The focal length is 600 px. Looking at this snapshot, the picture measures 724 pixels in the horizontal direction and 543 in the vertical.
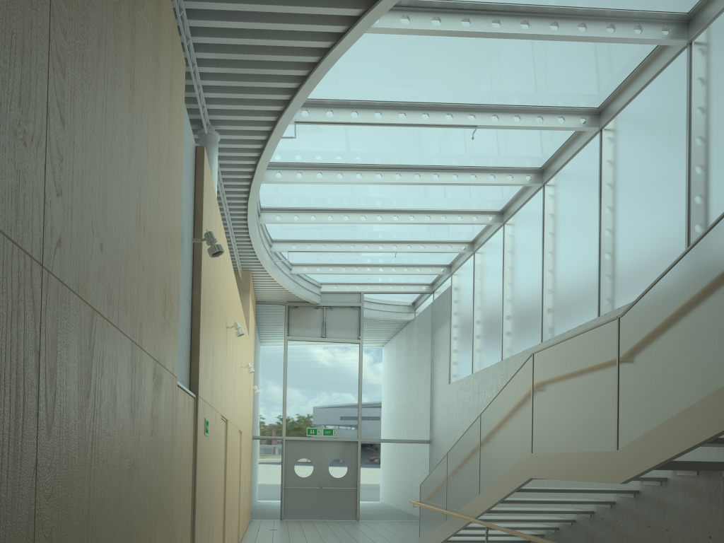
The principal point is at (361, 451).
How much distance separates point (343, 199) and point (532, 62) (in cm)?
422

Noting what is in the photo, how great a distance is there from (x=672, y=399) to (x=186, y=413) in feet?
11.0

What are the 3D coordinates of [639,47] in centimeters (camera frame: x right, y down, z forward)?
(301, -439, 652)

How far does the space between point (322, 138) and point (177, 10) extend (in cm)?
369

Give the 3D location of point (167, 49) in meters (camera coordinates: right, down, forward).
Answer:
(-1.08, -2.23, 3.33)

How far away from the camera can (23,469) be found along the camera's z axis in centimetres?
156

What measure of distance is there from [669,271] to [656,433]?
1.06 meters

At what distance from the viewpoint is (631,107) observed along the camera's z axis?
7.16 metres

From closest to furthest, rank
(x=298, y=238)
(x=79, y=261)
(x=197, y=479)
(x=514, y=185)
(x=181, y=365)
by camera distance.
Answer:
1. (x=79, y=261)
2. (x=181, y=365)
3. (x=197, y=479)
4. (x=514, y=185)
5. (x=298, y=238)

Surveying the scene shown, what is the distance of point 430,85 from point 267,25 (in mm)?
2538

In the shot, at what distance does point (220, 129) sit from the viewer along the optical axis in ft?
22.5

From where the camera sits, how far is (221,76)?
19.5 ft

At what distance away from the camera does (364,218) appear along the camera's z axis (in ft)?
36.9

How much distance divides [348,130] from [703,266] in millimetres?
5837

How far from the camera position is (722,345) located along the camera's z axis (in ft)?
11.3

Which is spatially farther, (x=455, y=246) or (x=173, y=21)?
(x=455, y=246)

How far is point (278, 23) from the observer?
5161mm

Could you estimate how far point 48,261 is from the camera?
1.70m

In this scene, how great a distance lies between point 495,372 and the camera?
1134 cm

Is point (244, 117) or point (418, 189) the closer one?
point (244, 117)

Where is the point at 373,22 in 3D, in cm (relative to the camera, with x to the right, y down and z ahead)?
(10, -368, 516)

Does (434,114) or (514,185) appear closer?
(434,114)

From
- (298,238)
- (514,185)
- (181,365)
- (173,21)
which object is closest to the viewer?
(173,21)
